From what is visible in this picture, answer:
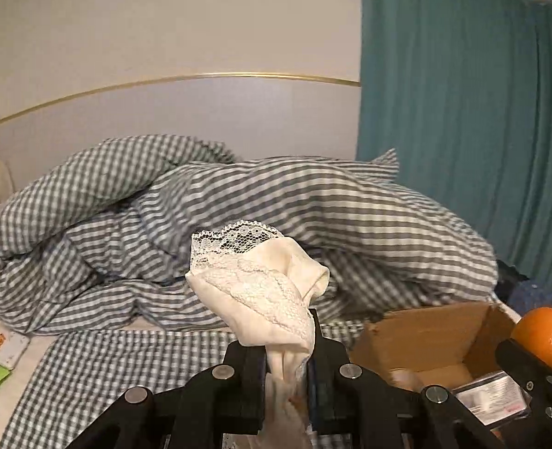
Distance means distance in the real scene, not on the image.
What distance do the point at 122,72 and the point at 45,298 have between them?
43.68 inches

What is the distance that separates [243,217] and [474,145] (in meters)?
1.81

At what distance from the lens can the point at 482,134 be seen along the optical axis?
1490mm

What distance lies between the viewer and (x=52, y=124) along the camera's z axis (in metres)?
1.09

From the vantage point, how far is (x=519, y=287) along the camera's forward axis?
1.30 m

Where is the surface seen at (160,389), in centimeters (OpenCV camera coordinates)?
(-20.1, 27.7, 39.9)

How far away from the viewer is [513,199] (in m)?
1.69

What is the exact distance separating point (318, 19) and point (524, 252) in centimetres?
229.4

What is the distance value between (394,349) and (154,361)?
16.74 inches

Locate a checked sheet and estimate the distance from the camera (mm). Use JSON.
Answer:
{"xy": [119, 373], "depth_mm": 422}

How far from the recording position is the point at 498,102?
4.572 feet

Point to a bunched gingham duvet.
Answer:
(249,215)

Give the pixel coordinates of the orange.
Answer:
(546,340)

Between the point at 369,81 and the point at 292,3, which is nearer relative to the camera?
the point at 292,3

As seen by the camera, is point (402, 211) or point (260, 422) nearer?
point (260, 422)

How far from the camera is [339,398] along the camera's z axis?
0.226 feet

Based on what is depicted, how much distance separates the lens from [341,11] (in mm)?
1085

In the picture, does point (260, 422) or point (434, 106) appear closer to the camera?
point (260, 422)

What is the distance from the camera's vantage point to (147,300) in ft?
1.70

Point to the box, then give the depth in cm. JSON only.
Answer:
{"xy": [424, 336], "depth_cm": 38.7}

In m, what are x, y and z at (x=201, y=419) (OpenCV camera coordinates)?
(-0.019, 0.048, 0.057)
